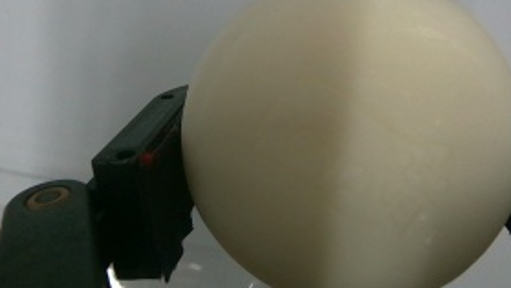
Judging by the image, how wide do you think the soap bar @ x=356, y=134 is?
6.0 cm
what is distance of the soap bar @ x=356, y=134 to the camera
6.5 cm
